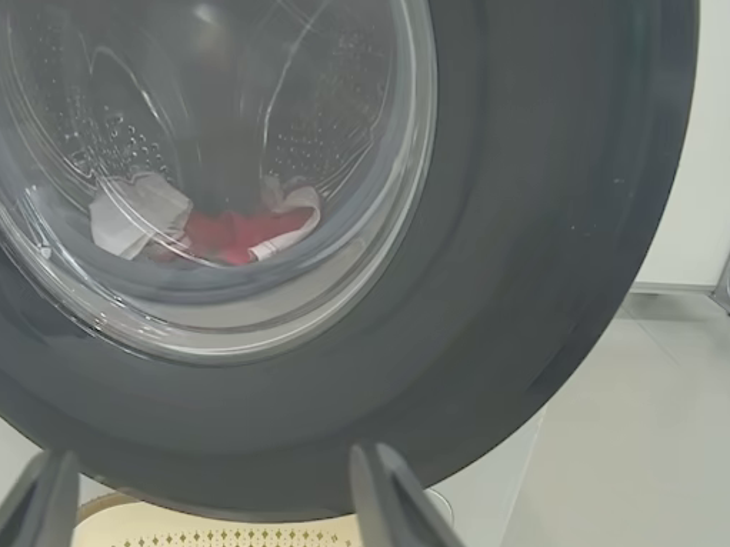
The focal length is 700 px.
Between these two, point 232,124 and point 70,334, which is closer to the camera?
point 70,334

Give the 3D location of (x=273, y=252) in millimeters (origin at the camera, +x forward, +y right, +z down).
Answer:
(486, -63, -14)

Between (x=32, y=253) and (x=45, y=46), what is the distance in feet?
0.431

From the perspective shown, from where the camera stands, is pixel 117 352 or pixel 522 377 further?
pixel 117 352

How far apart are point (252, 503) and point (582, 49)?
0.267m

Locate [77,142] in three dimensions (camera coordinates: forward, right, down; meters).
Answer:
(0.461, -0.194, -0.091)

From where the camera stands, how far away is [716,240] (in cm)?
121.8

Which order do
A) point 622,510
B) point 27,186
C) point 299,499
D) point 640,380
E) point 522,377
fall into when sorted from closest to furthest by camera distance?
point 522,377, point 299,499, point 27,186, point 622,510, point 640,380

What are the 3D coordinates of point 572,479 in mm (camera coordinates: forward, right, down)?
(852, 230, 237)

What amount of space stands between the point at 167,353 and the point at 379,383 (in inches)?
5.18

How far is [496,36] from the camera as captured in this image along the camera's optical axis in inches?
11.06

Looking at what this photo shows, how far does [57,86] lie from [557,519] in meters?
0.649

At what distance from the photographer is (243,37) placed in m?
0.461

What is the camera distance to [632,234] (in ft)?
0.933

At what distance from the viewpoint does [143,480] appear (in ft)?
1.294

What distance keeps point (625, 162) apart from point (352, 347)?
149 millimetres

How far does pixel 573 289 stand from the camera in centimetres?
29.7

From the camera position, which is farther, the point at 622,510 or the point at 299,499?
the point at 622,510

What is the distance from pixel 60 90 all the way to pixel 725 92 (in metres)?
0.946

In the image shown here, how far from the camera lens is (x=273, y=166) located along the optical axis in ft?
1.636

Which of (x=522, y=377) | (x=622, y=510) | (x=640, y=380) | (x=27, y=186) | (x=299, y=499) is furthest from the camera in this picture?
(x=640, y=380)

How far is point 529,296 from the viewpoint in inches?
12.06

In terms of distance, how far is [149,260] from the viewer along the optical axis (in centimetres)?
47.0
